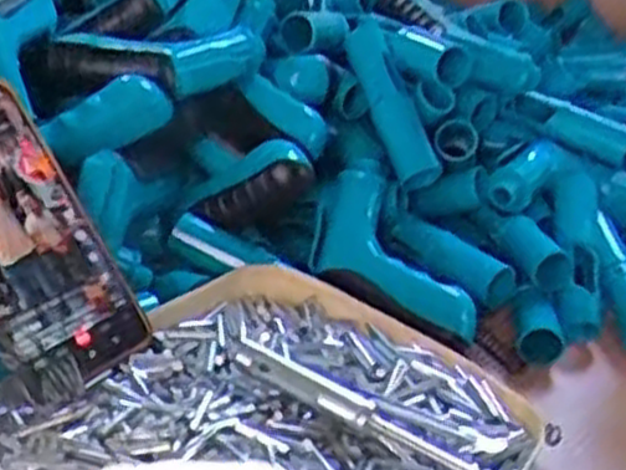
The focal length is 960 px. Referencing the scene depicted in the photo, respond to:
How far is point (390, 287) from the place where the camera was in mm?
623

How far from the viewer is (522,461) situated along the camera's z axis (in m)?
0.480

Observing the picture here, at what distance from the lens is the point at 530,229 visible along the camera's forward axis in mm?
674

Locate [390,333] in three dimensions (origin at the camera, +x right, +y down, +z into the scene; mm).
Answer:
(45, 57, 561)

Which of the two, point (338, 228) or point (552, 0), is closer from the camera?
point (338, 228)

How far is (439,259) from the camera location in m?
0.654

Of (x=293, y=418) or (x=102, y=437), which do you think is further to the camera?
(x=293, y=418)

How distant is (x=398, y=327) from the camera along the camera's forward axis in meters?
0.562

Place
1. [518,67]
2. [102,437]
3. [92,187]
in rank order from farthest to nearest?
[518,67]
[92,187]
[102,437]

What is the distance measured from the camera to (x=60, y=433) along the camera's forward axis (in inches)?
17.08

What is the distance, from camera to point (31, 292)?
0.497 m

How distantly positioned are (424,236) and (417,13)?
189 mm

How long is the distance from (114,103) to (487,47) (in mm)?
293

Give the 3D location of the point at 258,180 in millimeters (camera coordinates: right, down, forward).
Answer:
(-34, -34, 600)

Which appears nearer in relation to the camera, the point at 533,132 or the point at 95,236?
the point at 95,236

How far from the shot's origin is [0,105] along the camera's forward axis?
0.520m

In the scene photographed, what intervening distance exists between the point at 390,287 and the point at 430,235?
0.059 meters

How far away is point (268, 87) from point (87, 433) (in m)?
0.307

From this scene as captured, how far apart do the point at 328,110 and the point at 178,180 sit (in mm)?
135

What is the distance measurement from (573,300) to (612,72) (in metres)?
0.263

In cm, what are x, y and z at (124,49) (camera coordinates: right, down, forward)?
(-12.1, -11.9, 61.5)

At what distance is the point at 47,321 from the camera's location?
49.6 centimetres

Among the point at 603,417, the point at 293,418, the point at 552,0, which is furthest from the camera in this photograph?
the point at 552,0
